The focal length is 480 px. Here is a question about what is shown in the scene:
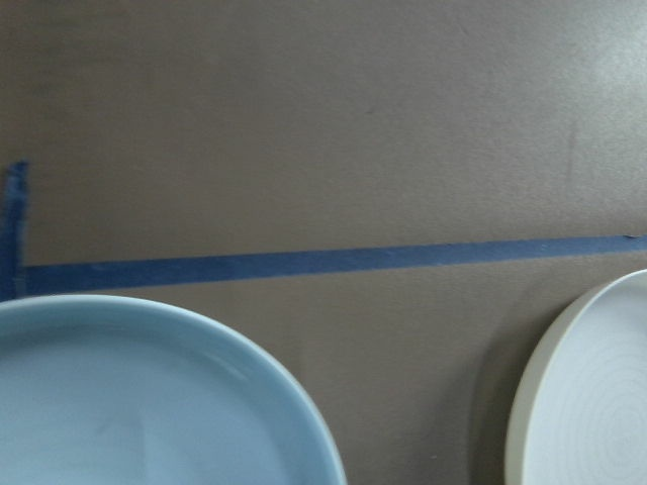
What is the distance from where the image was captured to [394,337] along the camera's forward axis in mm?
211

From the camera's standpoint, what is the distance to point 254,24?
18.8cm

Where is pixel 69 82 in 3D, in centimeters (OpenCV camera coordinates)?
(-8.7, -5.8, 16.3)

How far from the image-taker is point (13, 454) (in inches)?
5.88

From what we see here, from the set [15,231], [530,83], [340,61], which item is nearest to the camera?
[15,231]

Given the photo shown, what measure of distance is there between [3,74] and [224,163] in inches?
2.98

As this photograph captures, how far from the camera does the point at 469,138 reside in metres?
0.233

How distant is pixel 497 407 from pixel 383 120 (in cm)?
14.9

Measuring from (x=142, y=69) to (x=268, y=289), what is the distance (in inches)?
3.70

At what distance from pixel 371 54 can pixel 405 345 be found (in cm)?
13.1

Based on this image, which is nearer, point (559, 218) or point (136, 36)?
point (136, 36)

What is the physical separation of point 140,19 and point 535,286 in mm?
216

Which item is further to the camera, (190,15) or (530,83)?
(530,83)

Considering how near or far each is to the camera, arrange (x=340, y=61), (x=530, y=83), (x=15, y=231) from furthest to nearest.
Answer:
(x=530, y=83) → (x=340, y=61) → (x=15, y=231)

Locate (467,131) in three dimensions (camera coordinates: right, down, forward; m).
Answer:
(0.071, -0.059, 0.233)

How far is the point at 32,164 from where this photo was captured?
158 millimetres

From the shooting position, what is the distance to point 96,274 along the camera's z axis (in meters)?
0.165

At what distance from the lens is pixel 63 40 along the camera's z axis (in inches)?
6.34

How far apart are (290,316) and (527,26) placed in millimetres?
200

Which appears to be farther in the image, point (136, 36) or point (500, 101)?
point (500, 101)

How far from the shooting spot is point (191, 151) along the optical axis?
0.587 ft

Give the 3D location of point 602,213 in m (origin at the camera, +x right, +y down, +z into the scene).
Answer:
(0.158, -0.021, 0.269)

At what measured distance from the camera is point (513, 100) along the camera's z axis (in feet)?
0.808
